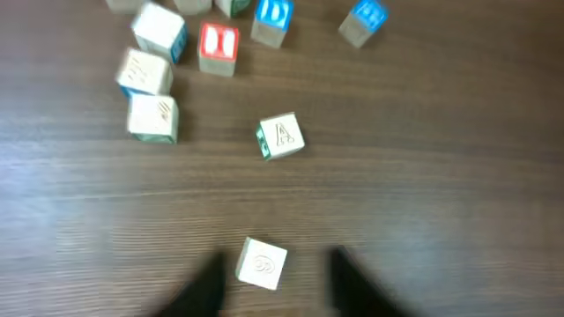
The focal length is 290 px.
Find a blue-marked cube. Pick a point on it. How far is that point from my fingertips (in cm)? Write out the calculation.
Where the fingertips would meet: pixel (279, 260), depth ≈ 9.5 cm
Blue-marked cube: pixel (278, 14), depth ≈ 25.4 cm
Forward = object depth − fingertip depth = 25.4 − 9.5 = 15.9 cm
Right of the fingertips ≈ -0.3 cm
Down from the fingertips ≈ -16.3 cm
Straight-line distance = √(forward² + right² + down²) = √(15.9² + (-0.3)² + (-16.3)²) = 22.8 cm
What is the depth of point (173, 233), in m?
0.230
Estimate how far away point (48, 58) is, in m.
0.234
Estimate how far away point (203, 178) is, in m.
0.243
